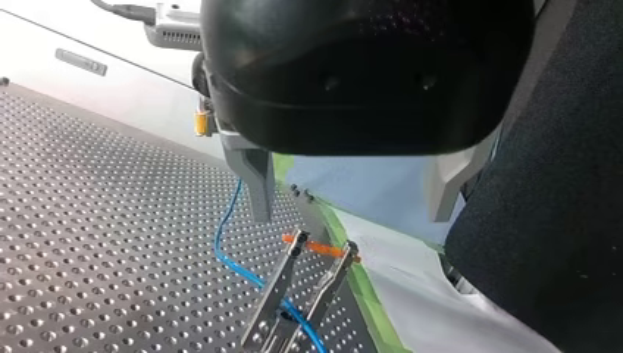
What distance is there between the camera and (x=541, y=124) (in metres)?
0.81

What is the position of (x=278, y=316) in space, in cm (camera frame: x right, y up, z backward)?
(-1.7, -5.8, -20.4)

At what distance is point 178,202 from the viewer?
576mm

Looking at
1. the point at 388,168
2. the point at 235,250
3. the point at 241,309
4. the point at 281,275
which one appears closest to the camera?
the point at 281,275

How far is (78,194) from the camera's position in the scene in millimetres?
482

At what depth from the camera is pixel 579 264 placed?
72.9cm

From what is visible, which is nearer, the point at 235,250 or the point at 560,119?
the point at 235,250

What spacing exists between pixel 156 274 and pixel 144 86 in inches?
35.41

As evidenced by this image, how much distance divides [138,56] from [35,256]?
3.004 ft

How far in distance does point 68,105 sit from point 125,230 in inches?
15.20

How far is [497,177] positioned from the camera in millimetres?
902

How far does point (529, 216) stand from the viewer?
0.80m

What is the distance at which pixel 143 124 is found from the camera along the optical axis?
1213mm

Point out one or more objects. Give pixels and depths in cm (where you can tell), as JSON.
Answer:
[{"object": "forked clip", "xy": [284, 280], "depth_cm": 19.8}, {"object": "orange pin", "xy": [319, 247], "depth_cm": 19.8}, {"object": "blue cable", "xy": [243, 272]}]

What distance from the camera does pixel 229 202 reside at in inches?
25.82

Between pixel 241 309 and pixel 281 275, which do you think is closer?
pixel 281 275

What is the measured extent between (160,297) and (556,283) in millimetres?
651

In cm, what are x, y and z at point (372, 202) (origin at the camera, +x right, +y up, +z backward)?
(13.3, -2.8, -106.2)
